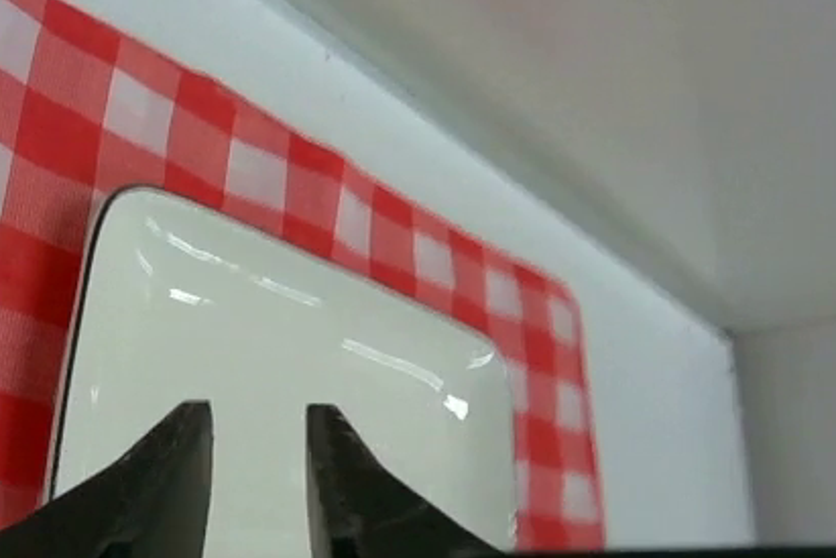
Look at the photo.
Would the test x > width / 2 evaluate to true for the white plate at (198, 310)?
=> no
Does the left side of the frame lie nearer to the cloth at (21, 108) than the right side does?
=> yes
